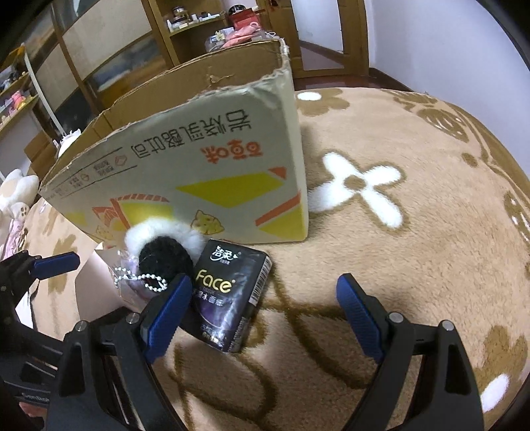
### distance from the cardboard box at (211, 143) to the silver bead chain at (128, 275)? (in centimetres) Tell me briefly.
roughly 8.8 cm

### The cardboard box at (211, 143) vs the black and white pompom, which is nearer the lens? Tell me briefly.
Pretty sure it's the cardboard box.

